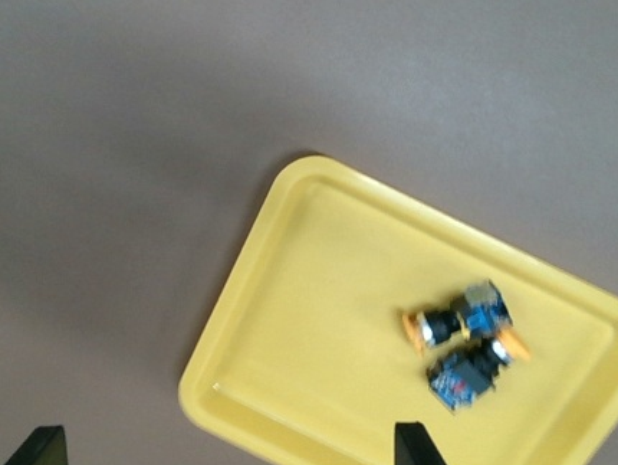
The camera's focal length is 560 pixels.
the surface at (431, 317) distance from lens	45.7 cm.
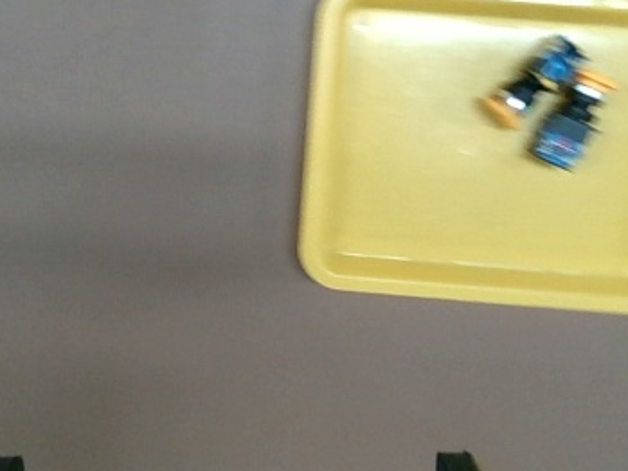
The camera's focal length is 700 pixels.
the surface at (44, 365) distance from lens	66.3 cm.
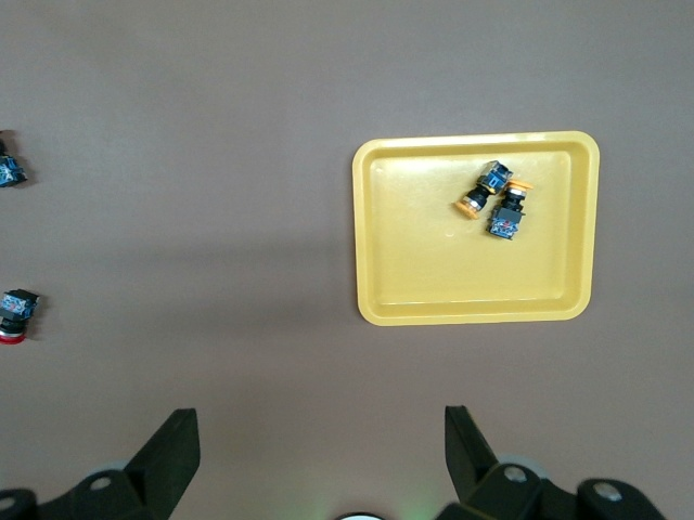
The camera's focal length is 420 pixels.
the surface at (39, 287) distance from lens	64.4 cm.
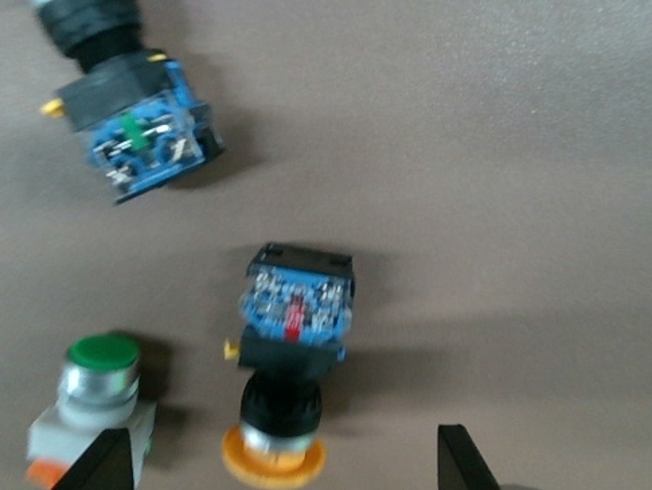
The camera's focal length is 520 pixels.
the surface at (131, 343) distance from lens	20.1 cm.
